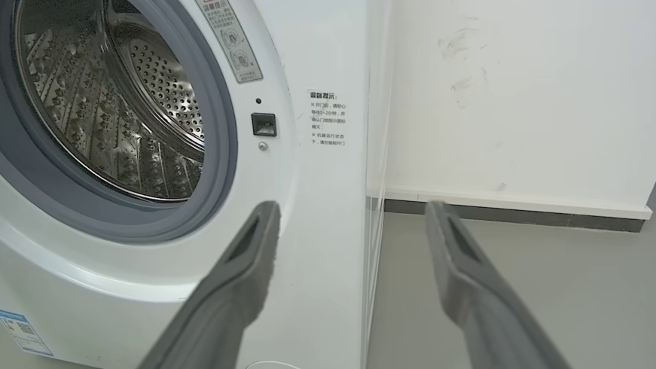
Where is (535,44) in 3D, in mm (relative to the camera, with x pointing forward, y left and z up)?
(768, -443, 302)

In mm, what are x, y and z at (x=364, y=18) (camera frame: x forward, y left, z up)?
(271, -27, 122)

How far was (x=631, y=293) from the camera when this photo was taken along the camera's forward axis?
0.74 m

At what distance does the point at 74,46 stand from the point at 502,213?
1.03 m

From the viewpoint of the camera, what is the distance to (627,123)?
2.605 feet

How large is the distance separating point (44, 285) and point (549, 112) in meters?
1.01

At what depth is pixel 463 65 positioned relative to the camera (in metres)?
0.82

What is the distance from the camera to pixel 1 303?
584mm

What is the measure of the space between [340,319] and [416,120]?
1.996ft

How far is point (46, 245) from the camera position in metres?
0.51

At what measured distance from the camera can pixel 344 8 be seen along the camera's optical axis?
27.0 centimetres

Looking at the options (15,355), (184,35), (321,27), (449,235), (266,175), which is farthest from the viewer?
(15,355)

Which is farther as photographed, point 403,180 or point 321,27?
point 403,180

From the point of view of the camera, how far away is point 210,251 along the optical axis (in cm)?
45.5

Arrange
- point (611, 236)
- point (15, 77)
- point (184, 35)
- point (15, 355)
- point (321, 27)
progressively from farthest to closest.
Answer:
point (611, 236) → point (15, 355) → point (15, 77) → point (184, 35) → point (321, 27)

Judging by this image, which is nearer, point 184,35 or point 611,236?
point 184,35

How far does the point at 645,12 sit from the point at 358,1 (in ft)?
2.53

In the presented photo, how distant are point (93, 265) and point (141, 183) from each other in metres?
0.23

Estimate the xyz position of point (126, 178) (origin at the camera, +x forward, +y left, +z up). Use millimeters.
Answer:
(710, 380, 12)

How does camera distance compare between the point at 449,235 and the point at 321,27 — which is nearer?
the point at 449,235

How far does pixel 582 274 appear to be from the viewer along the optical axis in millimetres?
800

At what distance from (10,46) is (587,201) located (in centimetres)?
116.2

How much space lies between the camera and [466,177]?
3.128ft
